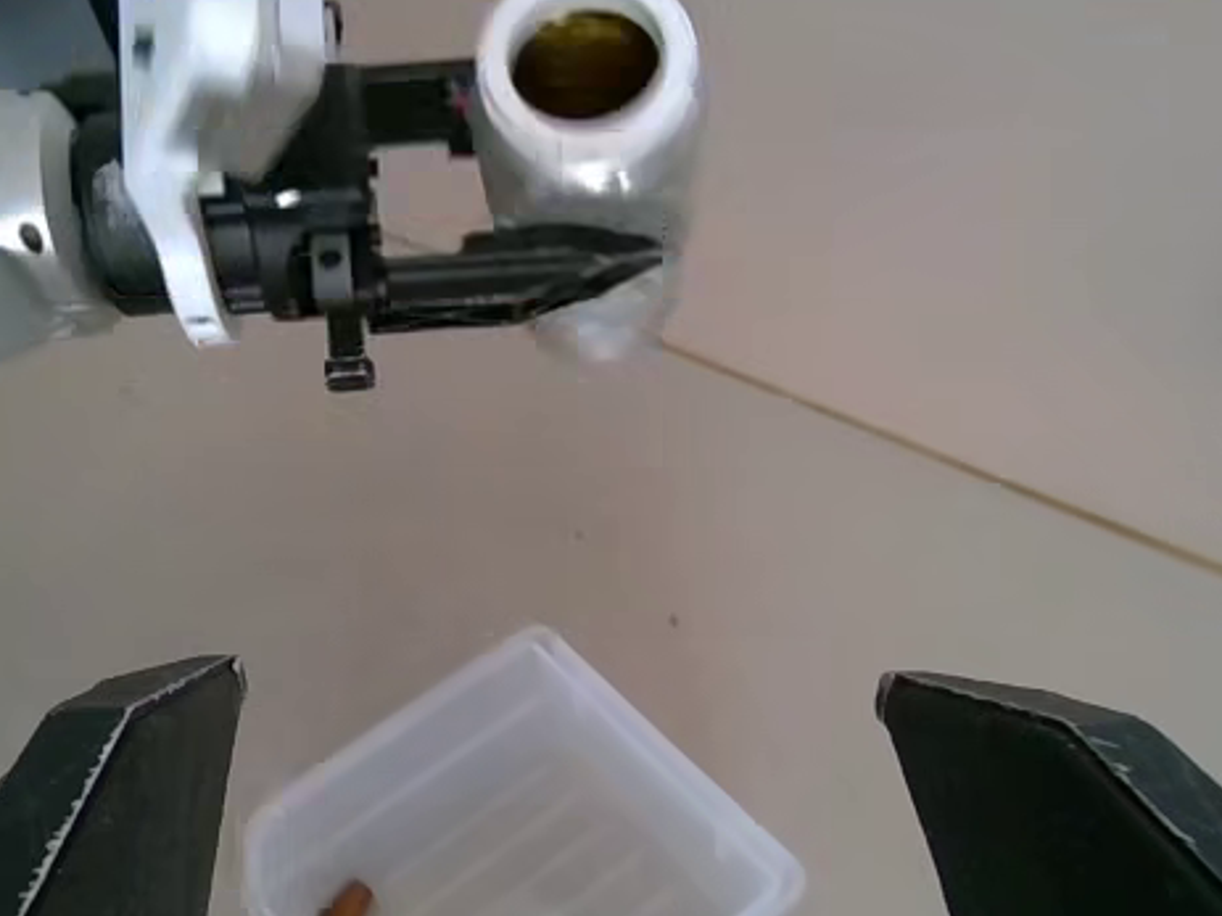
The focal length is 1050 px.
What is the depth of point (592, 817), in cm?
28.3
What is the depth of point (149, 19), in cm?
19.4
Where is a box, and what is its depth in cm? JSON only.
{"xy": [719, 846], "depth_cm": 26.9}
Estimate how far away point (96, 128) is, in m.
0.23
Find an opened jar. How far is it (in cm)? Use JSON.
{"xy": [592, 80], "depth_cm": 22.4}
